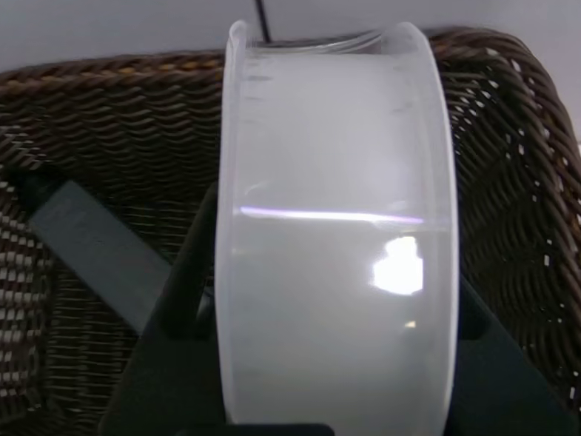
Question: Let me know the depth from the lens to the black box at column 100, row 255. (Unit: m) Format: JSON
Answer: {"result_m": 0.229}

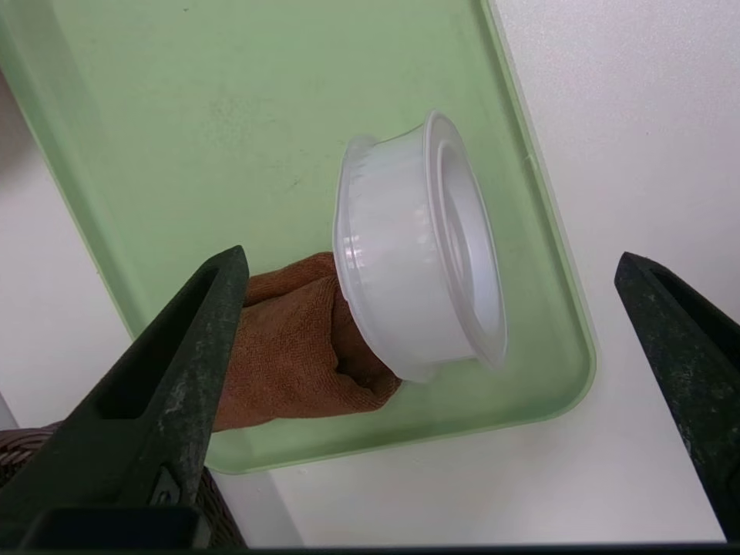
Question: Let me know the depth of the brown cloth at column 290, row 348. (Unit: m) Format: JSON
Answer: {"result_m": 0.225}

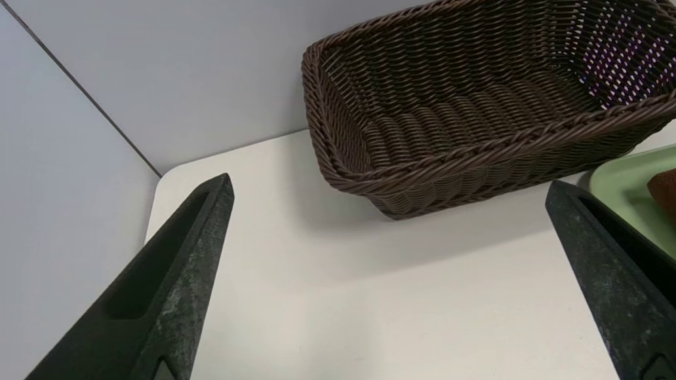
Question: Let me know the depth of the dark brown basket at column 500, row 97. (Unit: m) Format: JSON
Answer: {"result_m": 0.433}

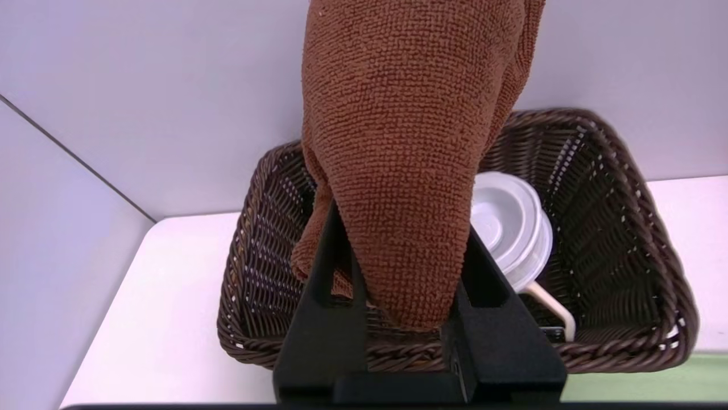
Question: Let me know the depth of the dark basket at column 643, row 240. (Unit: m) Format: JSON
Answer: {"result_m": 0.224}

